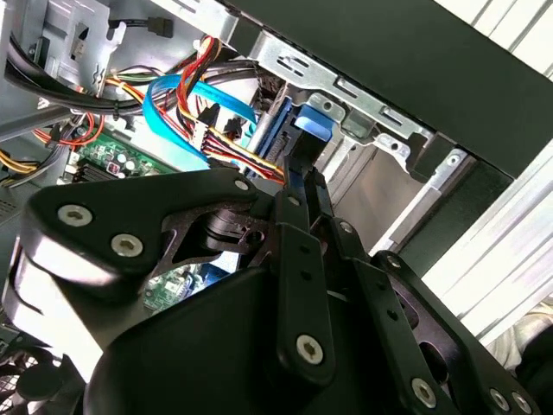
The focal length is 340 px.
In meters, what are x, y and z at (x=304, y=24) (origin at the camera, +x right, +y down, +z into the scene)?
(0.011, -0.066, 0.123)

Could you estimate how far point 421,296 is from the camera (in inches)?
4.27

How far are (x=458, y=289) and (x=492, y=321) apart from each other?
0.216 feet

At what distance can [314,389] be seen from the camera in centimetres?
6.0

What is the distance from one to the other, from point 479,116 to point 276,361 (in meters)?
0.12

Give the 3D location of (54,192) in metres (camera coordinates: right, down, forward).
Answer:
(-0.047, -0.003, 0.071)

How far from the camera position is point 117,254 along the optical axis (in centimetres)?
6.6

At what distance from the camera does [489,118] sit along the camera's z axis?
0.13 metres

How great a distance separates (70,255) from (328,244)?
8.2 centimetres

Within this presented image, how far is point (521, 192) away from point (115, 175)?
0.39 meters

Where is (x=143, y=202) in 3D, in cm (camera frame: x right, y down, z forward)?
(-3.2, -0.1, 8.3)

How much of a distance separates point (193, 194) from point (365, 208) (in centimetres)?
19.5

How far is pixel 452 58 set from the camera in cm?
12.4

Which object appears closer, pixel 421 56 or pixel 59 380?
pixel 421 56

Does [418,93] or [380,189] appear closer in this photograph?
[418,93]

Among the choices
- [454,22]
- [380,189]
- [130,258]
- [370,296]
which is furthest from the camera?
[380,189]

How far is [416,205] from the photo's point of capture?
0.16 metres

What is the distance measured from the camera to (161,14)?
0.28 m

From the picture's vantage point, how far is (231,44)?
5.22 inches

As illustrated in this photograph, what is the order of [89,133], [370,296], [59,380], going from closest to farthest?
[370,296] → [89,133] → [59,380]

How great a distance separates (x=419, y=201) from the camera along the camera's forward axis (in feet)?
0.51

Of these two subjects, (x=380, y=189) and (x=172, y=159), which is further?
(x=172, y=159)

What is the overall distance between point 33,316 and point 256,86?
240 mm
